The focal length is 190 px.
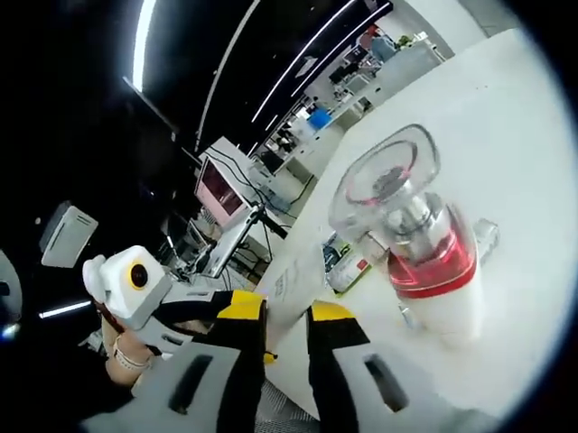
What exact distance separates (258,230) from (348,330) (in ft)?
6.629

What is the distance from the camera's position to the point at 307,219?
57.2cm

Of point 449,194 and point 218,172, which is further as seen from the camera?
point 218,172

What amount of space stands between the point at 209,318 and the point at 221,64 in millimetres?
3322

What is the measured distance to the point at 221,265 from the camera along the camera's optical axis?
490mm

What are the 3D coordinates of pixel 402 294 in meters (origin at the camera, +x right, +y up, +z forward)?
(0.046, -0.031, 0.061)

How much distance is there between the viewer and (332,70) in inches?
145.89

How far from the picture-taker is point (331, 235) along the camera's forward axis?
1.255 feet

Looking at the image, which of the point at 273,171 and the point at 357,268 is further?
the point at 273,171

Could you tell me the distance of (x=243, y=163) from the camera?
13.875 feet

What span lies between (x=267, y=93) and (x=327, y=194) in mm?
4664

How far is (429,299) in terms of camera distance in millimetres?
52

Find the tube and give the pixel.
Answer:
(289,284)

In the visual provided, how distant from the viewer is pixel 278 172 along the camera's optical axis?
11.737 ft

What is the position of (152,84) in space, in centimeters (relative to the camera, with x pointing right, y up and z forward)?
(-176.5, 172.3, 154.2)

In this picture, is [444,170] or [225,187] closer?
[444,170]

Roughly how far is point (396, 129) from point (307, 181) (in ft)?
10.962

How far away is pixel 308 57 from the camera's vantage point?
3628 millimetres
